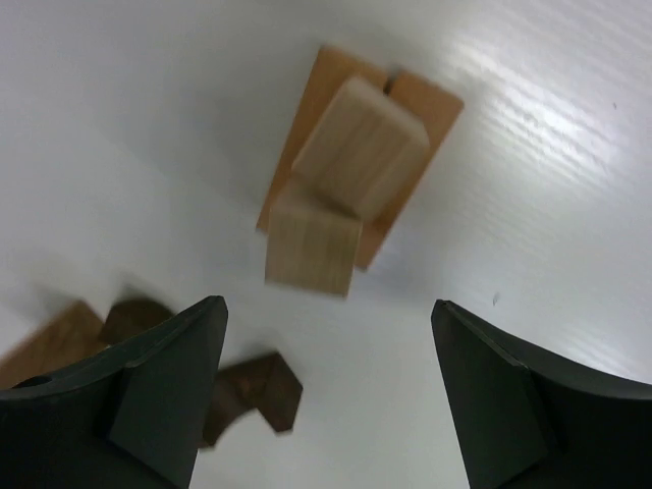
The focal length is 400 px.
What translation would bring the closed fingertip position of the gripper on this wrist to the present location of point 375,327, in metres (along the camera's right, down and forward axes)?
(0.023, 0.017, 0.048)

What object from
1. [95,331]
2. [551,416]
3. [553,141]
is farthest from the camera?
[95,331]

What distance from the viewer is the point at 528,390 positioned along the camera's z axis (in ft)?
0.247

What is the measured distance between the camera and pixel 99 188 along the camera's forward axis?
0.183 metres

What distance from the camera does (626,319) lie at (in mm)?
176

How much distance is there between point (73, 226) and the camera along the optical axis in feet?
0.637

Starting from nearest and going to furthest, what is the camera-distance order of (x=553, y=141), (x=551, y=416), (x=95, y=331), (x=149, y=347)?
(x=551, y=416) < (x=149, y=347) < (x=553, y=141) < (x=95, y=331)

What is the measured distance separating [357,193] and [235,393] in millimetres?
148

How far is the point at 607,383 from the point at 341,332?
13.9 centimetres

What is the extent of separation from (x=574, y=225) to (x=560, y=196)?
1.5 cm

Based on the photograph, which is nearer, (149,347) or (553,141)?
(149,347)

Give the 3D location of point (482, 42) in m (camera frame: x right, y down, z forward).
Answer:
(0.051, -0.071, 0.135)

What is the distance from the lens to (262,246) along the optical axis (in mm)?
185

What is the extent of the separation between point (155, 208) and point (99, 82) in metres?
0.055

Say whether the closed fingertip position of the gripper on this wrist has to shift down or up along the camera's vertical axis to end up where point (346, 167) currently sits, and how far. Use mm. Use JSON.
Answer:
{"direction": "up", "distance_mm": 45}

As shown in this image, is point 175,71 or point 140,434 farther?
point 175,71

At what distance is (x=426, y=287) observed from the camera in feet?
0.598

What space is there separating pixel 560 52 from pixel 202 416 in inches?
6.55

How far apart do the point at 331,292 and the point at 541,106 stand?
10.0 cm

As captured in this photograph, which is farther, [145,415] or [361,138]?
[361,138]

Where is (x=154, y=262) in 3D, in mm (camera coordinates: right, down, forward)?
(-89, 6, 197)

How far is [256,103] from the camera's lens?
0.155m

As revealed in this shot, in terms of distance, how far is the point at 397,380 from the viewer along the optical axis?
211 millimetres

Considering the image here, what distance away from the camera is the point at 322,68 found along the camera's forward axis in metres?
0.134

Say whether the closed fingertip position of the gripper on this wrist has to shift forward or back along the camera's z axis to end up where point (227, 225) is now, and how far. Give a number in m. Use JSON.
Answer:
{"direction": "forward", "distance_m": 0.033}

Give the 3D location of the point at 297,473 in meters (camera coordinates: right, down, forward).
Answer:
(-0.023, 0.146, 0.260)

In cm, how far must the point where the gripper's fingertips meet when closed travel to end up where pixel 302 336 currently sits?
6.3
